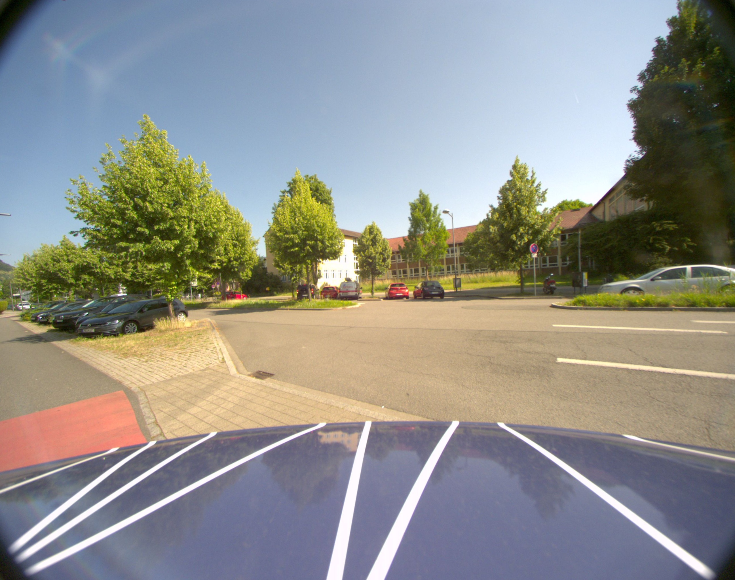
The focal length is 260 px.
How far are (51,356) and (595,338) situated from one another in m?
15.1

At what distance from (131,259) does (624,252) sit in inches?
1391

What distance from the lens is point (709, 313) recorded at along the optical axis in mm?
7422

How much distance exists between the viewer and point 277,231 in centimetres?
1556

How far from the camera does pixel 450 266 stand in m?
54.4

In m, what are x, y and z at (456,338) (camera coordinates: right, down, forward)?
(2.35, 1.23, 6.88)

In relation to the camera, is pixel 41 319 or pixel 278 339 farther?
pixel 41 319

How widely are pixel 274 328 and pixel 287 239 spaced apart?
6.90 meters

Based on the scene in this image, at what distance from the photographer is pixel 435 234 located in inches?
1482

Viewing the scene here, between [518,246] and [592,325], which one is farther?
[518,246]

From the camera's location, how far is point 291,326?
35.8 ft

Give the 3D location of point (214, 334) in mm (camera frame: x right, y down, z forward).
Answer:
(-5960, 1603, 9978)

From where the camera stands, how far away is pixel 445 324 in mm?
8764

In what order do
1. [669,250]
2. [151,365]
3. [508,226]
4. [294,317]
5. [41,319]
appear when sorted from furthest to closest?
[669,250] → [41,319] → [508,226] → [294,317] → [151,365]

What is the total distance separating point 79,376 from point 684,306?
53.3 feet

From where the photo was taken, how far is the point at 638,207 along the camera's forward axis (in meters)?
28.9

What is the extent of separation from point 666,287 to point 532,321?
21.3 feet

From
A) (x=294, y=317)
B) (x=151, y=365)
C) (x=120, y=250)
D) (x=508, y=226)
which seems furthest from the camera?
(x=508, y=226)

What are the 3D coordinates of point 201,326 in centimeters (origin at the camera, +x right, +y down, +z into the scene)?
(-780, 156, 1199)

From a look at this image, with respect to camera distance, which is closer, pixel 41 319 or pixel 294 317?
pixel 294 317

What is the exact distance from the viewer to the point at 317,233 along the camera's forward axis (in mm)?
15906

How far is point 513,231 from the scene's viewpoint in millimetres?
15990

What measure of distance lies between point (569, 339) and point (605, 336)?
2.98 ft
